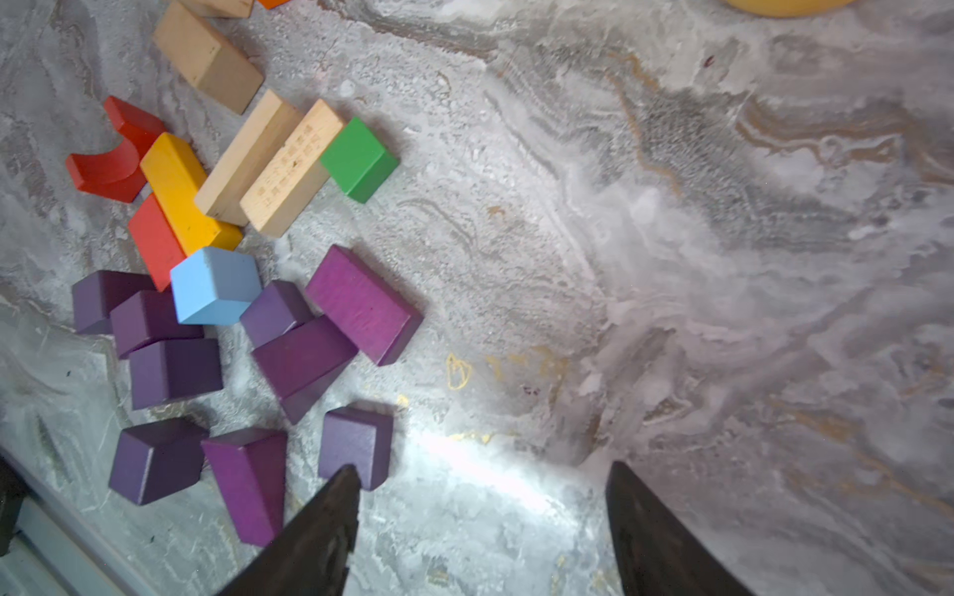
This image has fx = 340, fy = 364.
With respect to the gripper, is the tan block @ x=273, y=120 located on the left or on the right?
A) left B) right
A
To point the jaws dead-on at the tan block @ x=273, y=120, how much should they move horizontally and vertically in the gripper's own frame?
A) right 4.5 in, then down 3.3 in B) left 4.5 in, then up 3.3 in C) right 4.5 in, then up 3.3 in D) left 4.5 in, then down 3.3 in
B
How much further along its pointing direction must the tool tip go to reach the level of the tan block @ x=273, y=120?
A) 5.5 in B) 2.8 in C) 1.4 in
A
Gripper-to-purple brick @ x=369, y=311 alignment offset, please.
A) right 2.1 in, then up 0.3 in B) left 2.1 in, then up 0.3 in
B
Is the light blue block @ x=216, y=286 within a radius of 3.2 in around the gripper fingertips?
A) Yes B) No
B
